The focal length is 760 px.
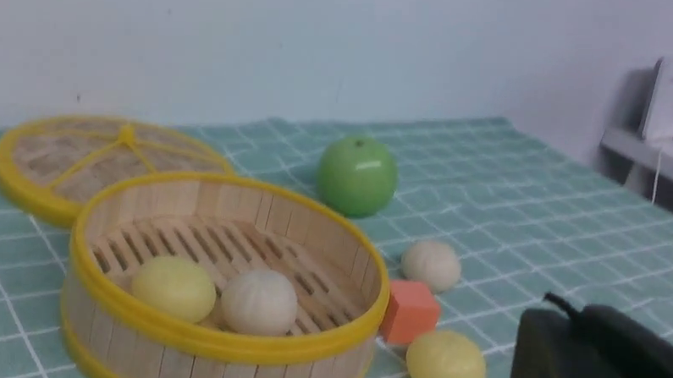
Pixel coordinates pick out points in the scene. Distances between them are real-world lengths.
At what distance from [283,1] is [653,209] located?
0.548 metres

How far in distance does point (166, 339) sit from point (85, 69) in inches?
16.94

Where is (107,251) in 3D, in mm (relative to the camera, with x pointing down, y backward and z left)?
(45, -535, 163)

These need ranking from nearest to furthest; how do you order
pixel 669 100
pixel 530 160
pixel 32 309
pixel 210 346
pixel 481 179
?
pixel 210 346 → pixel 32 309 → pixel 481 179 → pixel 530 160 → pixel 669 100

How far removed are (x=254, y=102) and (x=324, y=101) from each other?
0.345 feet

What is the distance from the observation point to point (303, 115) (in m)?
0.962

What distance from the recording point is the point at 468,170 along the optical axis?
984 mm

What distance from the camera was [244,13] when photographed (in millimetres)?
843

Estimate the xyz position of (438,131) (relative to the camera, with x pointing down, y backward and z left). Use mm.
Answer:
(-82, -1102, -144)

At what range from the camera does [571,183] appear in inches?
40.97

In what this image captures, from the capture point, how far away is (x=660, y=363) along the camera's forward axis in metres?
0.101

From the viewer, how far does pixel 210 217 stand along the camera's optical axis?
616 mm

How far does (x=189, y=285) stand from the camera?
0.473m

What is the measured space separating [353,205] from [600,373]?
2.090ft

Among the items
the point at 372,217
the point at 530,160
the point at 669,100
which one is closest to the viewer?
the point at 372,217

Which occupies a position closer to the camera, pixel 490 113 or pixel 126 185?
pixel 126 185

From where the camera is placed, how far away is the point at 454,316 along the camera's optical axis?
2.119 feet

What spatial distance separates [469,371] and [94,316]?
248 mm

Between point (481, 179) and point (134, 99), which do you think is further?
point (481, 179)

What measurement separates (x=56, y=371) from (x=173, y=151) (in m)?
0.307

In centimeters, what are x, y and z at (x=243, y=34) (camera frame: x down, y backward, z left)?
(-17.6, -85.6, 10.5)

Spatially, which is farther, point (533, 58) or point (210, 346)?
point (533, 58)

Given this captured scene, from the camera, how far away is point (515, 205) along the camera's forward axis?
91.6 centimetres
